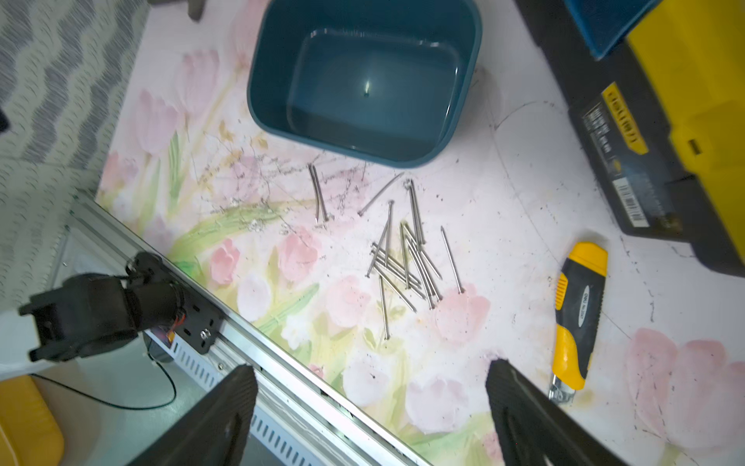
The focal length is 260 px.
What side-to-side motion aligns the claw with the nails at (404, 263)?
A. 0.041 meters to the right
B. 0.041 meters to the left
A
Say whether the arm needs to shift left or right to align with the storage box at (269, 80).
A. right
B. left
B
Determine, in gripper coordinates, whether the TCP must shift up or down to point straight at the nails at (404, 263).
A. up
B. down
B
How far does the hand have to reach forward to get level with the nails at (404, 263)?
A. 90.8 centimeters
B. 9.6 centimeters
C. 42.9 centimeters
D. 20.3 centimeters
D
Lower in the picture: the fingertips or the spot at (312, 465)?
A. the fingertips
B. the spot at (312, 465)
B
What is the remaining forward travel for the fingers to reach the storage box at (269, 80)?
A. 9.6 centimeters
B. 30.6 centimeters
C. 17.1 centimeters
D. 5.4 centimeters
B
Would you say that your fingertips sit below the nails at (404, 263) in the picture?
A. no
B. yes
B
